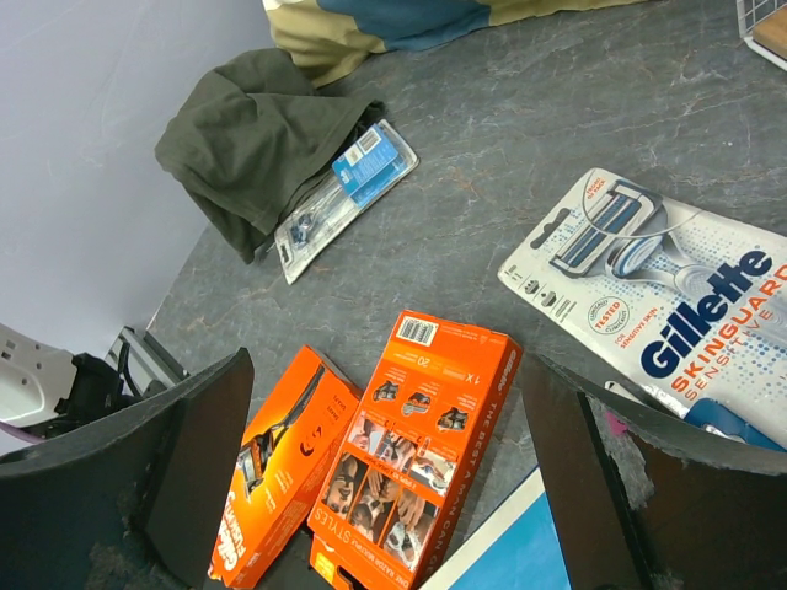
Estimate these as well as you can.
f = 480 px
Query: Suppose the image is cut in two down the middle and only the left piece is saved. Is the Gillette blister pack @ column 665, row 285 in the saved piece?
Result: no
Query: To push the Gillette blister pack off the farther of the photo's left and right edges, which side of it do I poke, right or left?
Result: right
